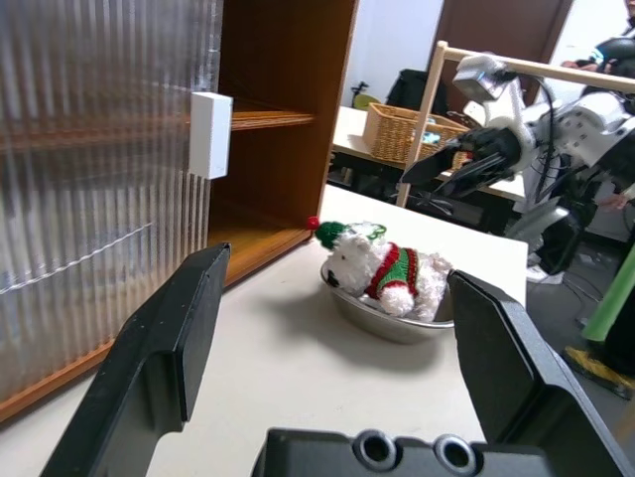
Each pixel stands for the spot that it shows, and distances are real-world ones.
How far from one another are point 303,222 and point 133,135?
29.0 cm

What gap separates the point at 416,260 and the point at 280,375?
162 millimetres

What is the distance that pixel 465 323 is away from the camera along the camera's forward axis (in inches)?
3.92

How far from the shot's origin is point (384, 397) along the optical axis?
29.7cm

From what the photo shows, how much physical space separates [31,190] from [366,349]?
27.1cm

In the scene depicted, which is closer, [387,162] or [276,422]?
[276,422]

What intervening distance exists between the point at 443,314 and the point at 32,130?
1.118 ft

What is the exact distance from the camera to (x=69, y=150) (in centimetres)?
20.4

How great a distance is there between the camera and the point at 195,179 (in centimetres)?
29.2

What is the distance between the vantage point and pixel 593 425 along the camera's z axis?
0.064 meters

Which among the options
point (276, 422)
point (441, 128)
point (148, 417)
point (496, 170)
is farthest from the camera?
point (441, 128)

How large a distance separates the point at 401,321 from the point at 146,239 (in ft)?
0.693

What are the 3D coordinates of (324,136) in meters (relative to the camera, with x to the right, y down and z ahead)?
(0.008, -0.121, 0.455)

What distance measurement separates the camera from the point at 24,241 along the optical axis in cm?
20.0

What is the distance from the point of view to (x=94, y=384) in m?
0.063

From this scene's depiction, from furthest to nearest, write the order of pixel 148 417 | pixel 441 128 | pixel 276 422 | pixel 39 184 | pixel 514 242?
pixel 441 128 > pixel 514 242 > pixel 276 422 > pixel 39 184 > pixel 148 417

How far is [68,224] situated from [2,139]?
5.5cm

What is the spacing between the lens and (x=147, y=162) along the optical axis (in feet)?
0.820

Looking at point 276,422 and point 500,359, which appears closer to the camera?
point 500,359

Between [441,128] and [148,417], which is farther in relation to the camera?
[441,128]

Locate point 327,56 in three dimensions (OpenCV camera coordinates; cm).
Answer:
(1.1, -19.9, 42.0)

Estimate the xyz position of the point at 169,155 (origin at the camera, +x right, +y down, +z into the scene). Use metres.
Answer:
(-0.101, -0.057, 0.264)

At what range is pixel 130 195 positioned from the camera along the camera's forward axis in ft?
0.809
